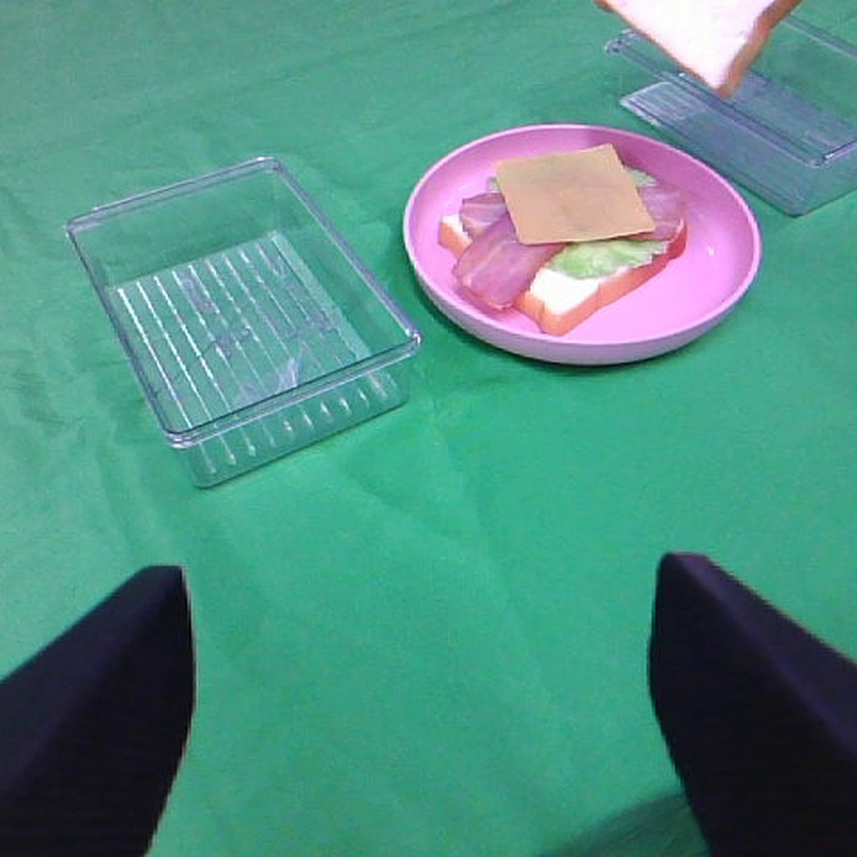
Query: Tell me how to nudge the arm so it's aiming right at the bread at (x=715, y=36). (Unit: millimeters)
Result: Right: 157 millimeters; up: 80 millimeters.
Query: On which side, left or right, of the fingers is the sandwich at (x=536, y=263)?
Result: Right.
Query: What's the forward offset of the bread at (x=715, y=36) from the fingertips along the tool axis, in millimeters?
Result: 381 millimeters.
